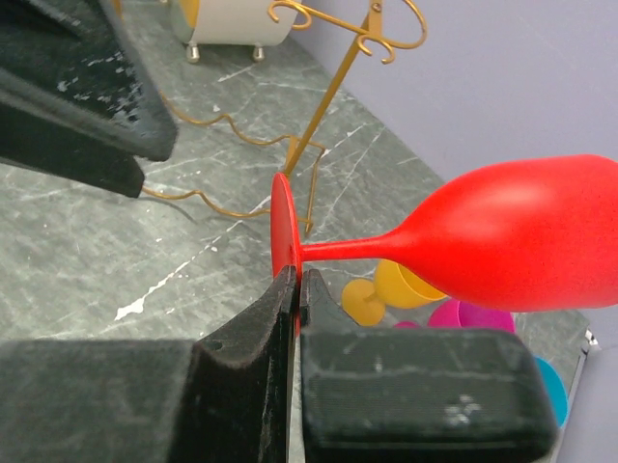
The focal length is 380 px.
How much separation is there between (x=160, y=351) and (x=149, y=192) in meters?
0.548

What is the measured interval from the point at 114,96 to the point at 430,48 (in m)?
0.649

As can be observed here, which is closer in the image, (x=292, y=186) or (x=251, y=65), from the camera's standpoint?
(x=292, y=186)

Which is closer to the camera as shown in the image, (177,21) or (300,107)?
(177,21)

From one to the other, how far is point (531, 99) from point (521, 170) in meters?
0.511

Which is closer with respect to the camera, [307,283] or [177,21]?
[307,283]

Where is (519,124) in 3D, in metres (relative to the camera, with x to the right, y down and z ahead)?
(0.333, -0.171, 0.619)

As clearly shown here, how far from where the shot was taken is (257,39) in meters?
0.654

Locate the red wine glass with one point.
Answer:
(521,237)

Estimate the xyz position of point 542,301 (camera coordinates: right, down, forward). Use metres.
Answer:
(0.102, 0.033, 0.170)

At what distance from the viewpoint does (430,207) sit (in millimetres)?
182

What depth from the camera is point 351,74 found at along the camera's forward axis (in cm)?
77.0

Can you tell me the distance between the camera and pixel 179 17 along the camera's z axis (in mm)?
612

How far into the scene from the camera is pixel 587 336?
73.7 centimetres

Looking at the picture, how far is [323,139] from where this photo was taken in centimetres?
70.2

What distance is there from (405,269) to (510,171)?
303 millimetres

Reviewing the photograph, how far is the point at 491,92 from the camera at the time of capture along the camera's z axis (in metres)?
0.616

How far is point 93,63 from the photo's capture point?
3.97 inches
